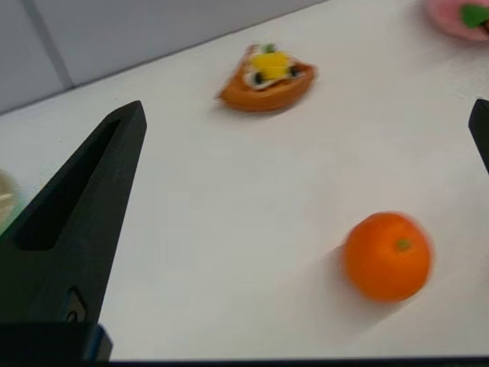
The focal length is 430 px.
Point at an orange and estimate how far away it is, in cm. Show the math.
Position in the image: (386, 248)
Opposite edges: (361, 222), (414, 293)
Size in the image = √((414 - 361)² + (293 - 222)²) = 89 px
True size ≈ 7.0 cm
Depth = focal length × true size / size in the image = 430 × 7.0 / 89 = 33.8 cm
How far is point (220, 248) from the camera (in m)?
0.403
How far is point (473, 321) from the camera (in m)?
0.397
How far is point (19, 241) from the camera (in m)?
0.076
